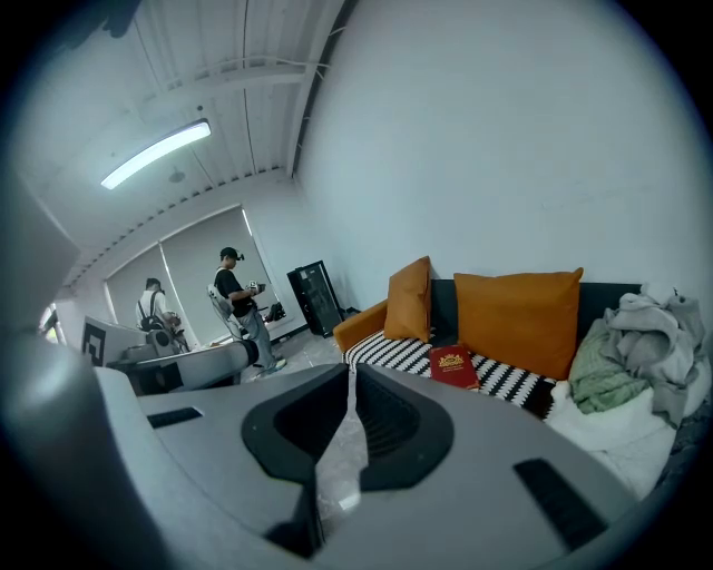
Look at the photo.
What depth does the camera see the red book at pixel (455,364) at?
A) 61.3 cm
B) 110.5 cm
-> A) 61.3 cm
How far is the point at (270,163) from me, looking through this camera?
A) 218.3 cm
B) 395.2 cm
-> A) 218.3 cm
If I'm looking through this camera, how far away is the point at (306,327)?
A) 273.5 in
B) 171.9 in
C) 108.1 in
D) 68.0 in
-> C) 108.1 in
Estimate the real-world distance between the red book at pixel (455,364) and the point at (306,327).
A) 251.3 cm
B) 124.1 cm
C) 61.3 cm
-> A) 251.3 cm
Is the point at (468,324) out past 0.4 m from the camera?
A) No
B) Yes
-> B) Yes
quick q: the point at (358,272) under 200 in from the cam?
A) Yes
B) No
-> A) Yes
